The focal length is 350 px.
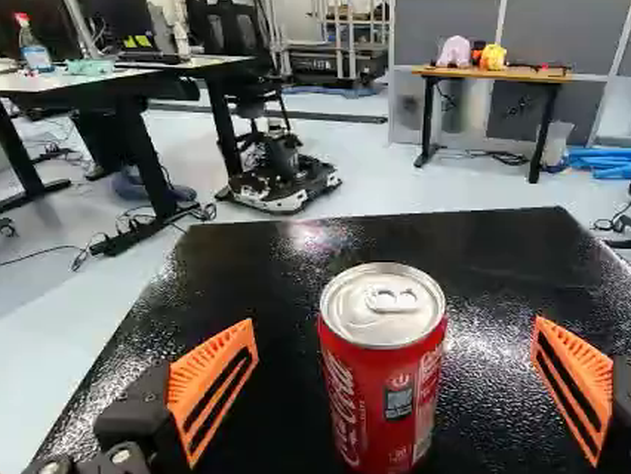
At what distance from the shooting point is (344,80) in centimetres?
537.1

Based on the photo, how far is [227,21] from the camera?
2.329m

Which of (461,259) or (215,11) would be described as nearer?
(461,259)

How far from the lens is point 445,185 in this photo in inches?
95.88

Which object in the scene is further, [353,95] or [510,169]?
[353,95]

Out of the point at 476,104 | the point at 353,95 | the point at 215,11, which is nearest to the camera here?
the point at 215,11

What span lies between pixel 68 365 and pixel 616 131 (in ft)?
11.758

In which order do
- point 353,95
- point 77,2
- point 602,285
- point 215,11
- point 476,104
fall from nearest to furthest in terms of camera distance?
1. point 602,285
2. point 77,2
3. point 215,11
4. point 476,104
5. point 353,95

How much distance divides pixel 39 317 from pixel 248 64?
1612 millimetres

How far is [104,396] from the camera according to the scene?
0.835 ft

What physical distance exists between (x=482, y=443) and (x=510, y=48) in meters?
3.028

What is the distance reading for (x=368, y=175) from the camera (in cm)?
270.0

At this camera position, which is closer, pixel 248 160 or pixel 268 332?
pixel 268 332

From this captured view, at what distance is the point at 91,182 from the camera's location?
2.957 meters

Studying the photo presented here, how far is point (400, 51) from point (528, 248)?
292.7cm

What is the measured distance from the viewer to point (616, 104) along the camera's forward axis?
2310mm

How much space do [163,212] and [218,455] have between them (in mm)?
2096

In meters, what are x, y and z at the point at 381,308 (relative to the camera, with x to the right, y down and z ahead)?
(0.029, 0.031, 0.149)

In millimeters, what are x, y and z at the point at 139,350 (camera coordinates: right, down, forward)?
(-124, 84, 287)

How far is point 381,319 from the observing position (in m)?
0.145

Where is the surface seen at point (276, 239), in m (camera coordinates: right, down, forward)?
(-0.040, 0.004, 0.411)

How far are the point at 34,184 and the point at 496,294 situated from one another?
314.4 cm

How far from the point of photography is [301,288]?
330 millimetres
